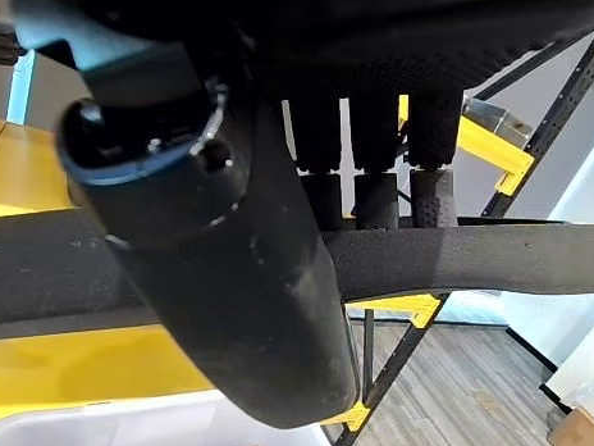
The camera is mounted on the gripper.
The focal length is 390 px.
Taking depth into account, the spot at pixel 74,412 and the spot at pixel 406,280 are 51.3 cm apart.
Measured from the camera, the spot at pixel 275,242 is 6.6 cm away.
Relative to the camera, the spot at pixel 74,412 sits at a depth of 47.5 cm.
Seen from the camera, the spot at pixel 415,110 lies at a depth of 11.2 cm.
